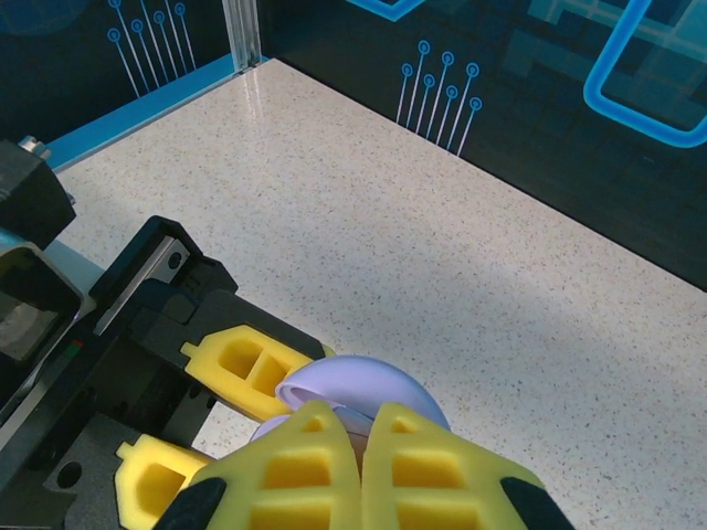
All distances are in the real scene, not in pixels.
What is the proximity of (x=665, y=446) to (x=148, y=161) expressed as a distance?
0.68 m

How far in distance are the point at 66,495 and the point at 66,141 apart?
2.107 ft

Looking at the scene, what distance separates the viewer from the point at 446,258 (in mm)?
523

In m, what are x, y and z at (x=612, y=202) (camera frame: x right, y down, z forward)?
(0.317, -0.082, 0.528)

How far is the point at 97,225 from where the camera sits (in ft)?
1.69

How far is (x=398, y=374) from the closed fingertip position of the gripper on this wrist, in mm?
19

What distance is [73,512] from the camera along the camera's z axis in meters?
0.10

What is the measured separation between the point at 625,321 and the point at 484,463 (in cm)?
51.2

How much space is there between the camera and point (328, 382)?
10.4cm

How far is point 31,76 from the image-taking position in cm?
54.7

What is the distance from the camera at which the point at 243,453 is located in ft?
0.23

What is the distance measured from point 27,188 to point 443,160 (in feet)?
1.94

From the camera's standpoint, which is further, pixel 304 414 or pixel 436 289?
pixel 436 289

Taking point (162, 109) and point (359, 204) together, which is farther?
point (162, 109)

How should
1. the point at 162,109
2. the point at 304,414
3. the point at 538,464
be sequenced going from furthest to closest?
the point at 162,109 > the point at 538,464 > the point at 304,414

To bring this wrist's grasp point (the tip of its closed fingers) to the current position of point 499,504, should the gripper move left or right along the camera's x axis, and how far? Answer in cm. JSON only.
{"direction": "right", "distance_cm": 1.8}

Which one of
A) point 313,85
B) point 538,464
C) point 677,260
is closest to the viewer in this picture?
point 538,464

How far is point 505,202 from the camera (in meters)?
0.58

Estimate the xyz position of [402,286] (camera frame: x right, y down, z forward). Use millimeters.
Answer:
(54, 20, 495)

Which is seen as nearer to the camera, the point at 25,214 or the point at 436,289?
the point at 25,214

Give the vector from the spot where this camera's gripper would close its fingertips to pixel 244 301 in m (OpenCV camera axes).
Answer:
(-0.034, -0.025, 0.037)

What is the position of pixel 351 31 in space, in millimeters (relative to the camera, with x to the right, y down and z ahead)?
(-5, -344, 620)

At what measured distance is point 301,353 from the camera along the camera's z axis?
0.13 m

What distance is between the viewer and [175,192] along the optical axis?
554 millimetres

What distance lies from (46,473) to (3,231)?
0.07 metres

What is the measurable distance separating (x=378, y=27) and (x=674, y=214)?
440 mm

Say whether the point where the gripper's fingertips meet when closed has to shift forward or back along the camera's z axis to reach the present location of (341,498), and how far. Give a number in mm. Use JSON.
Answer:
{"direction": "back", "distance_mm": 35}
